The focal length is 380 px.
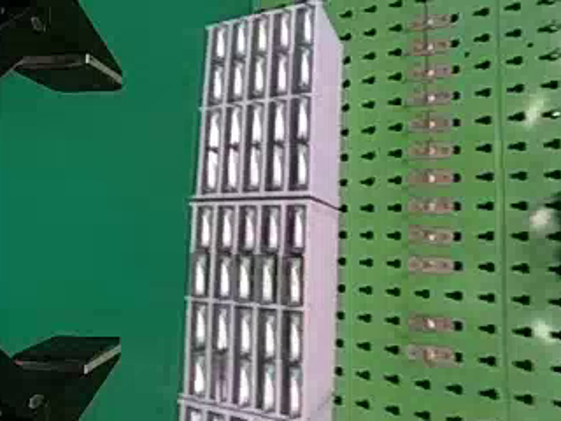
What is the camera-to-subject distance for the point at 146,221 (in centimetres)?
59.9

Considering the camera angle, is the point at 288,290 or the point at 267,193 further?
the point at 267,193

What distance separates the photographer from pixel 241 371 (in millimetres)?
590

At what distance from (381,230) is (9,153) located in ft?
1.817

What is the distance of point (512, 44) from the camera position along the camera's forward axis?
0.627 metres

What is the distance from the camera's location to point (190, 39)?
68.1 centimetres

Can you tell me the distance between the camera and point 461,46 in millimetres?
662

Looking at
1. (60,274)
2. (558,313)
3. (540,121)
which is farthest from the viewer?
(540,121)

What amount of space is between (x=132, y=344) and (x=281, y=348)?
0.220 metres

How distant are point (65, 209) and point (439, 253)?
568mm

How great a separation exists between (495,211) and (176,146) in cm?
54.2

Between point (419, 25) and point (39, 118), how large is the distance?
64.4 cm

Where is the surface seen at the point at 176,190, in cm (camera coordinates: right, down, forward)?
(-17.5, -3.4, 64.8)

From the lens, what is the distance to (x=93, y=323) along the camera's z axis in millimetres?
518

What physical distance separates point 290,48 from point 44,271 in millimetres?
483

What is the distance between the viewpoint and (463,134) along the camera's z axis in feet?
2.105

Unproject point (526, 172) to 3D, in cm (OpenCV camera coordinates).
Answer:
(39.9, -6.1, 59.2)

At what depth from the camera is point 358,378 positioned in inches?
25.93

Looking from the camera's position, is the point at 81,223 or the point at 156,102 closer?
the point at 81,223

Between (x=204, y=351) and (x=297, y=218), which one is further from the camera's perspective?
(x=204, y=351)

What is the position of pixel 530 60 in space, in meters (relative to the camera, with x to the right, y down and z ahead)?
(0.419, -0.252, 0.612)

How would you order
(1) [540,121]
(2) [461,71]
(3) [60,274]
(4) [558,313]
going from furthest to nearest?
(2) [461,71] → (1) [540,121] → (4) [558,313] → (3) [60,274]

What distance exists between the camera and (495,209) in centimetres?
60.4
